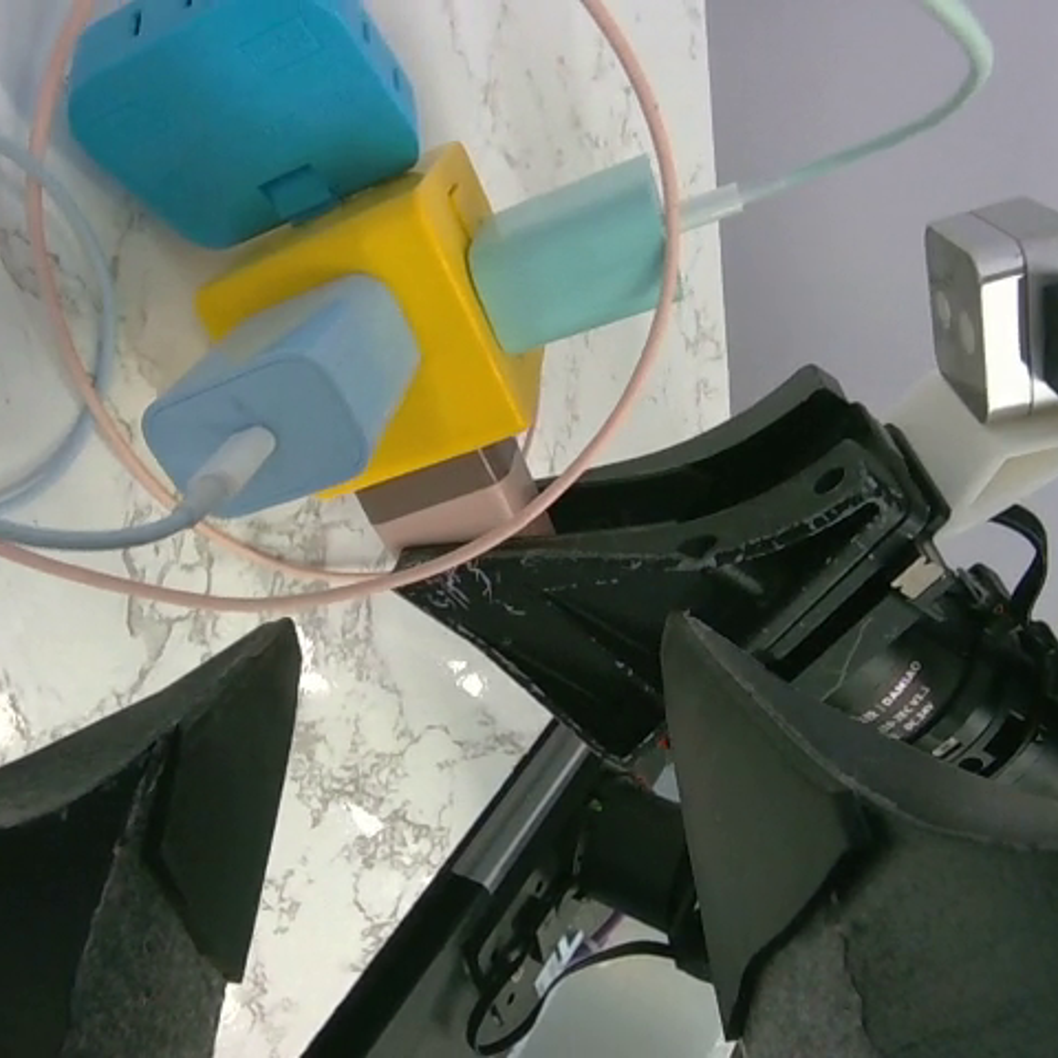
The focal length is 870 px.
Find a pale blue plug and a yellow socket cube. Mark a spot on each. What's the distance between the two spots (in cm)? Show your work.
Pale blue plug: at (320, 369), depth: about 15.0 cm
Yellow socket cube: at (402, 232), depth: about 17.6 cm
Offset in the image plane: about 3.5 cm
Depth offset = 17.6 - 15.0 = 2.6 cm
Straight-line distance = sqrt(offset in the image plane^2 + depth offset^2) = sqrt(3.5^2 + 2.6^2) = 4.4 cm
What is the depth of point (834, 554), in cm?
19.0
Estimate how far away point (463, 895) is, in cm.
39.6
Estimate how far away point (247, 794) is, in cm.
11.8
